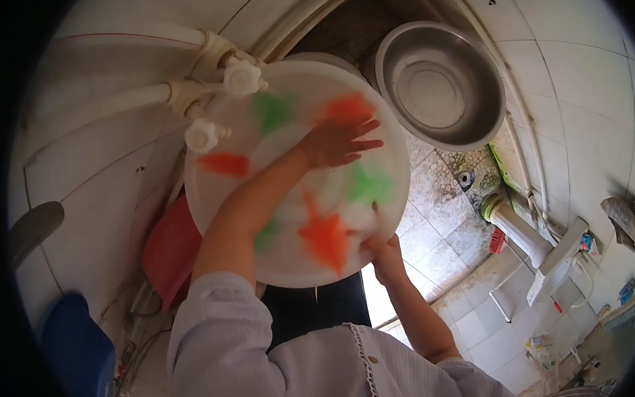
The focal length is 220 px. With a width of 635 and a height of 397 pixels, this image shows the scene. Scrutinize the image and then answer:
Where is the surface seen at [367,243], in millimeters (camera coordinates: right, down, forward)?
(83, 77, 354)

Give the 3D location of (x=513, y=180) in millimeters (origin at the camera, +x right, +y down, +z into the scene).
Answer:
(1284, -136, 998)

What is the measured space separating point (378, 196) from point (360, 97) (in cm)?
18.7

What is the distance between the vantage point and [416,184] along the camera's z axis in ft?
3.746

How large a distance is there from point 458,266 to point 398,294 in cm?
173.1

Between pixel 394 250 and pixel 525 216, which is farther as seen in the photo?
pixel 525 216

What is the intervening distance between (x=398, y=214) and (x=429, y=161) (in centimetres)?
89.7

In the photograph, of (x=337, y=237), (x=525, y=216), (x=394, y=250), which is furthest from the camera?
(x=525, y=216)

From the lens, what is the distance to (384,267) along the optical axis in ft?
1.103

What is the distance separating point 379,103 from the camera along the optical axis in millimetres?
332

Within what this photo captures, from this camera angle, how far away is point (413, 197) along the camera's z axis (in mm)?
1188

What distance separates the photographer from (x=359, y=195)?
0.444 metres

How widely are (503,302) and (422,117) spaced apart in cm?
173.0

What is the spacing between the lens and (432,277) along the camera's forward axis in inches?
63.37

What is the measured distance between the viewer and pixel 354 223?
1.395 feet

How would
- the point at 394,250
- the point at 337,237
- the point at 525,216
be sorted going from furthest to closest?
the point at 525,216, the point at 337,237, the point at 394,250

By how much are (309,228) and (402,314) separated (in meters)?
0.258

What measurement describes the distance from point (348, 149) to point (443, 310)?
2044 millimetres

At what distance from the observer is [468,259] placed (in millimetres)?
1521

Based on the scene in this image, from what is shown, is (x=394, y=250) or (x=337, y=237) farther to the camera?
(x=337, y=237)

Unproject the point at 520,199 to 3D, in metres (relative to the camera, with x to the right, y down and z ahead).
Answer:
(1.460, -0.003, 1.055)

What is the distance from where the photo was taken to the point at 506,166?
3.217 feet
